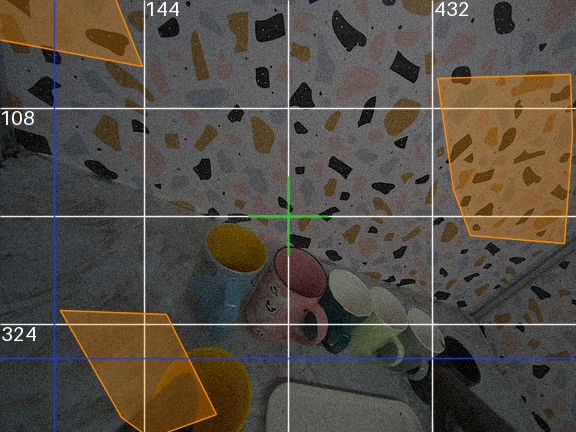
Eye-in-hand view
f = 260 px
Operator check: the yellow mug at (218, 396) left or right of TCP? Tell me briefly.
Left for the yellow mug at (218, 396).
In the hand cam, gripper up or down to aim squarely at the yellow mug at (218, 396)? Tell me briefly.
Go down to aim at the yellow mug at (218, 396).
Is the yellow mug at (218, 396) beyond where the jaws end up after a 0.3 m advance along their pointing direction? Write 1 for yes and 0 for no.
0
